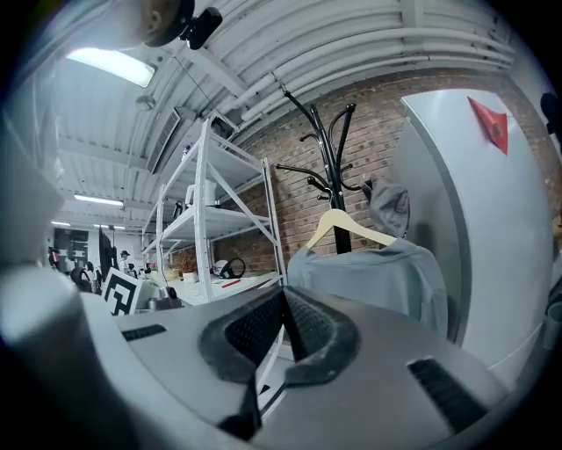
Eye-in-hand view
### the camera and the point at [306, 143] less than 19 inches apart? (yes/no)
no

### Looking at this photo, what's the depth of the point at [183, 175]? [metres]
0.952 metres, roughly.

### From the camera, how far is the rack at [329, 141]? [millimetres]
It's roughly 428 millimetres from the lens.

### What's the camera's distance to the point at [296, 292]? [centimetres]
The camera is 9.4 centimetres from the point at [296, 292].

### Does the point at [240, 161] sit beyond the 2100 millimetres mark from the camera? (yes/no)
no

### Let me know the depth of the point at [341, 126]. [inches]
Depth: 35.4 inches.

